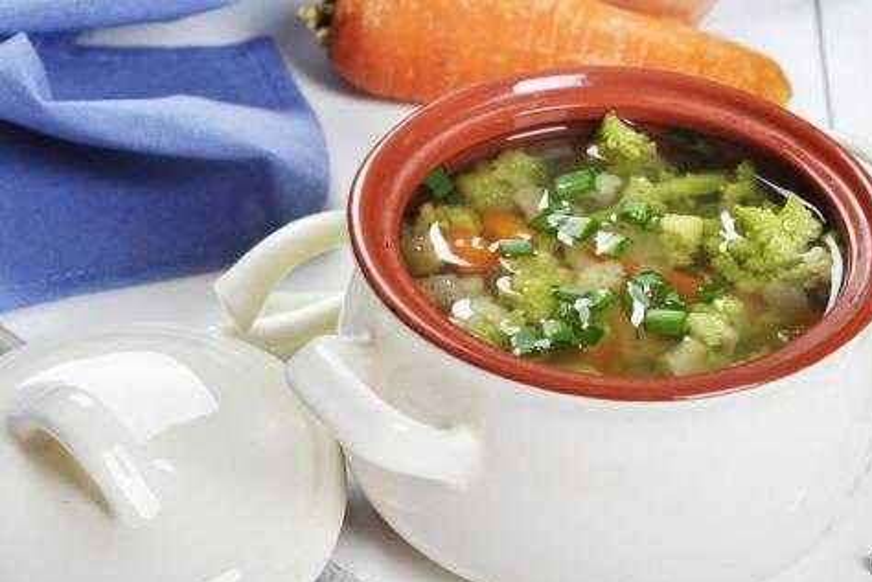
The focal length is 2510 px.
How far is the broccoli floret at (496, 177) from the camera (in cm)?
68.2
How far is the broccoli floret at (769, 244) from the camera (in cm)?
66.3
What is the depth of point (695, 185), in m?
0.69
